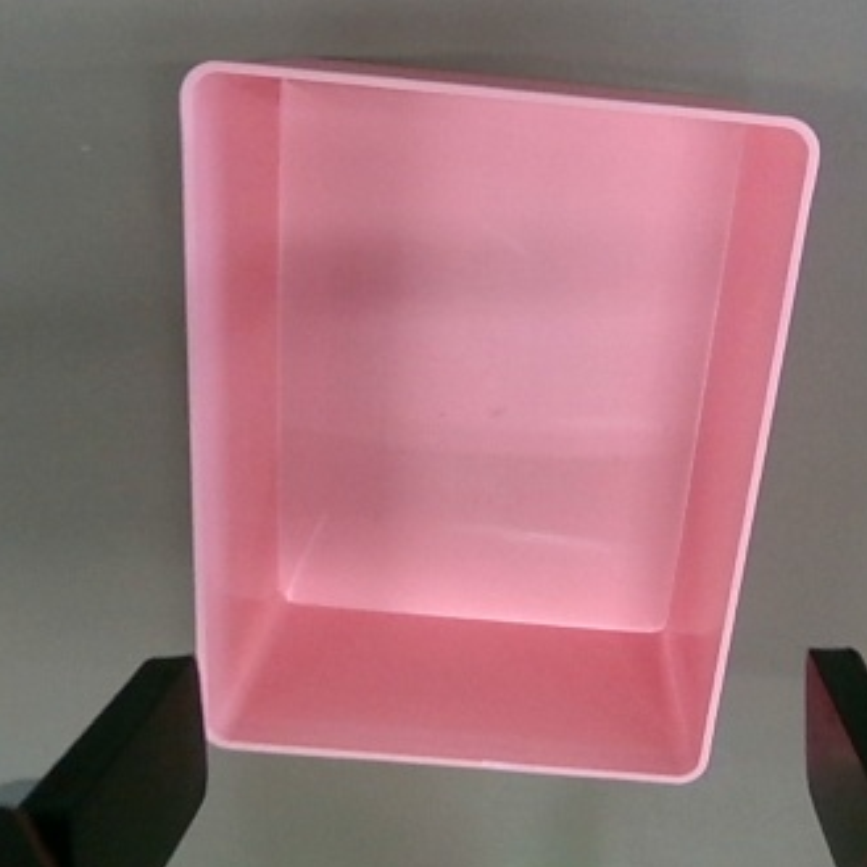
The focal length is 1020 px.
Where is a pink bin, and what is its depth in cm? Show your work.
Location: (488, 312)
Opposite edges: (449, 762), (502, 86)
Apparent size = sqrt((502 - 449)^2 + (762 - 86)^2) = 678 px
Physical size: about 32.4 cm
Depth = focal length * physical size / apparent size = 1020 * 32.4 / 678 = 48.7 cm
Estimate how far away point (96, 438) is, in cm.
53.9
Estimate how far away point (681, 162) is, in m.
0.488
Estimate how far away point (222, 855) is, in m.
0.639
